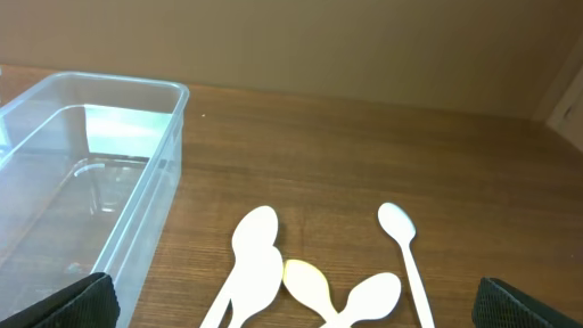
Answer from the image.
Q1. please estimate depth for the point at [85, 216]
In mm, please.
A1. 336 mm

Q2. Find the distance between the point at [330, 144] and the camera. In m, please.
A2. 0.503 m

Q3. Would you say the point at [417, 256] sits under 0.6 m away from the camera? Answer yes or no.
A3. yes

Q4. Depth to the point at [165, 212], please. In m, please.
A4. 0.344 m

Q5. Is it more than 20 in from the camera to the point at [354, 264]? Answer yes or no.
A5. no

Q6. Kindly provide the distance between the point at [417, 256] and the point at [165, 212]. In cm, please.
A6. 24.1 cm

